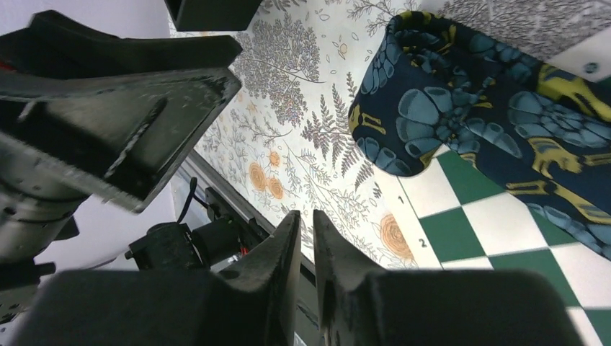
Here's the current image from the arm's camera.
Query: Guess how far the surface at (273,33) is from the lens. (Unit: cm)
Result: 30.5 cm.
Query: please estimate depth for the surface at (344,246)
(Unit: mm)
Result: 96 mm.
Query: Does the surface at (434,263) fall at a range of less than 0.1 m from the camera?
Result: No.
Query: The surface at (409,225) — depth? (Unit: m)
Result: 0.247 m.
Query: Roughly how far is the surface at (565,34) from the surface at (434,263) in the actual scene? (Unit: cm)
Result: 16.6 cm.
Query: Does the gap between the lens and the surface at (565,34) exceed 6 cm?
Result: Yes.
